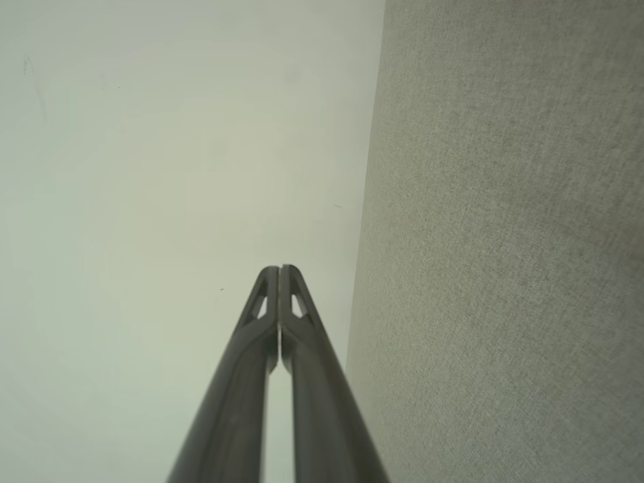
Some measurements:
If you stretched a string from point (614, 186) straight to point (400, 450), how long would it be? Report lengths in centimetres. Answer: About 29.2 cm apart.
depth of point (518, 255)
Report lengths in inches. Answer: About 7.2 in.
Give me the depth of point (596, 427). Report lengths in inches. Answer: 5.5 in.
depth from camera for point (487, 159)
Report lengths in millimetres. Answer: 208 mm, roughly.
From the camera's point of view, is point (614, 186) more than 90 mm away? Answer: Yes.
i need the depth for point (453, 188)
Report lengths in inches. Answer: 9.5 in.
